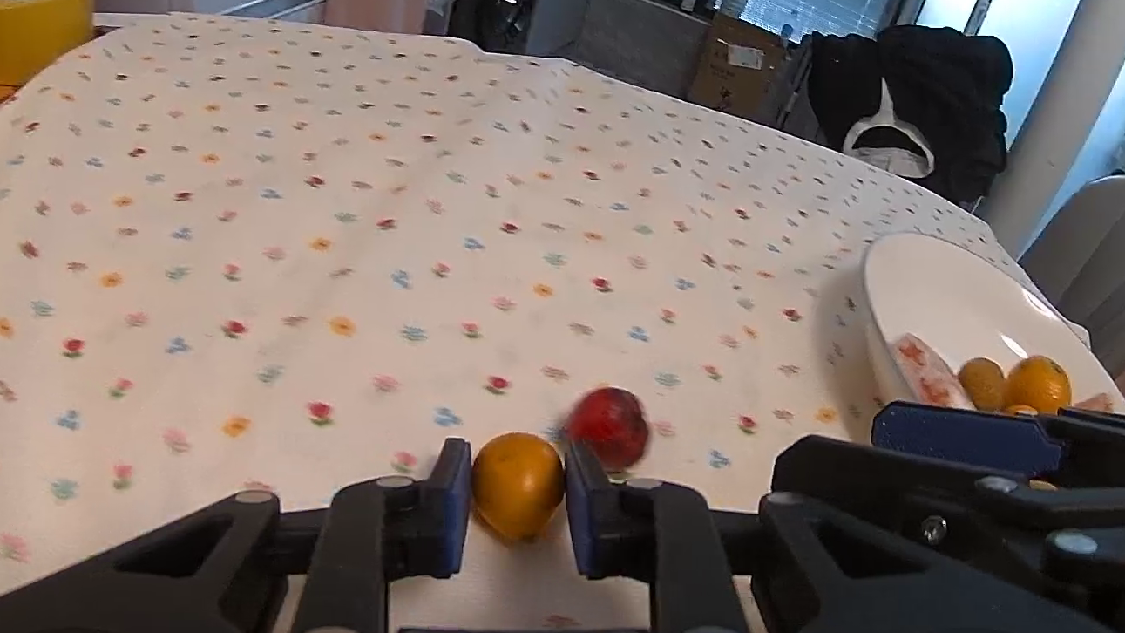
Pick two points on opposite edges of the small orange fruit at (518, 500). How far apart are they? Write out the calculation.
Physical size ≈ 2.5 cm
Edges: (518, 432), (518, 541)
Apparent size = 541 - 432 = 109 px
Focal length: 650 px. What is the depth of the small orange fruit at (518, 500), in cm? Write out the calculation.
Distance = focal length * physical size / apparent size = 650 * 2.5 / 109 = 14.9 cm
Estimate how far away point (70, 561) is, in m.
0.12
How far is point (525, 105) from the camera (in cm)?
35.2
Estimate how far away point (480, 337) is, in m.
0.22
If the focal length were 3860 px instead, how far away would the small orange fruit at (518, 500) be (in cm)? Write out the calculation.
Distance = focal length * physical size / apparent size = 3860 * 2.5 / 109 = 88.5 cm
